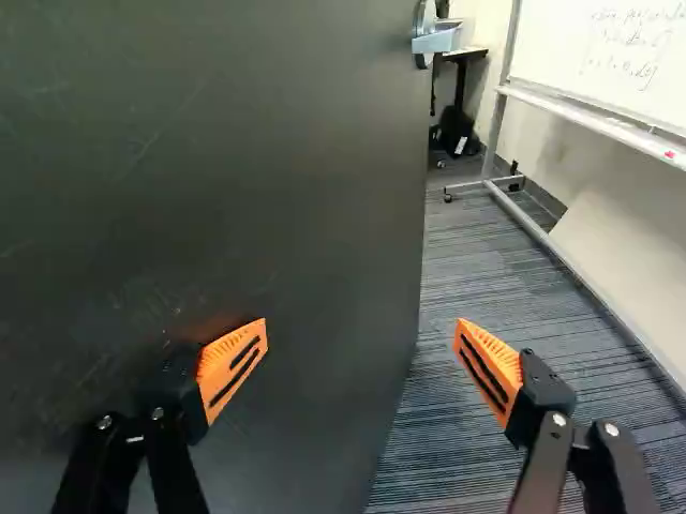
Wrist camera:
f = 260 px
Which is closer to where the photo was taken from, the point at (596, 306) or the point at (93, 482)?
point at (93, 482)

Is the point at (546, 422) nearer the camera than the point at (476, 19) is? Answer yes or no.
Yes.

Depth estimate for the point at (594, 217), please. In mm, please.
1109

